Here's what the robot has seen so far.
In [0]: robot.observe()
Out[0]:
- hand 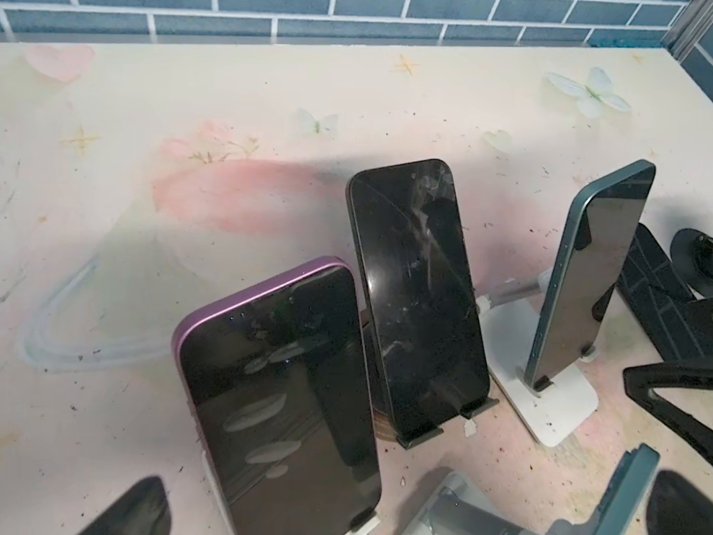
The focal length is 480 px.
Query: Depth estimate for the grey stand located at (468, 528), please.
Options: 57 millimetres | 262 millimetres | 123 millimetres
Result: 262 millimetres
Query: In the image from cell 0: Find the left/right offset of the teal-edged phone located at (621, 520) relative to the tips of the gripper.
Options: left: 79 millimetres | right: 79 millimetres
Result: right: 79 millimetres
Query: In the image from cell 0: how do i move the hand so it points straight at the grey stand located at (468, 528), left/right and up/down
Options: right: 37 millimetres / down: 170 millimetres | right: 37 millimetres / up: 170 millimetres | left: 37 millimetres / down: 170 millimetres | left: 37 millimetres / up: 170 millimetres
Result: right: 37 millimetres / down: 170 millimetres
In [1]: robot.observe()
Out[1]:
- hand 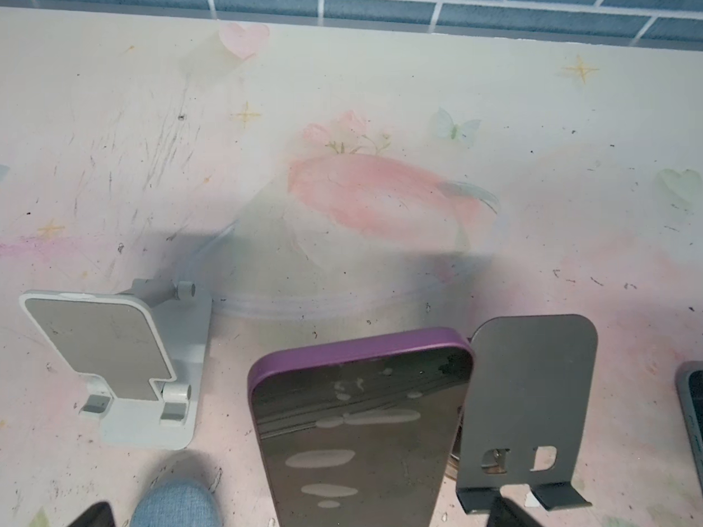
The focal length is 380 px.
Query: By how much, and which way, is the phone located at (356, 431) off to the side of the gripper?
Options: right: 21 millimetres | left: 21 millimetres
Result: right: 21 millimetres
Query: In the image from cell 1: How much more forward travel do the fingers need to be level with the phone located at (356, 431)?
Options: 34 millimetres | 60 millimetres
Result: 34 millimetres
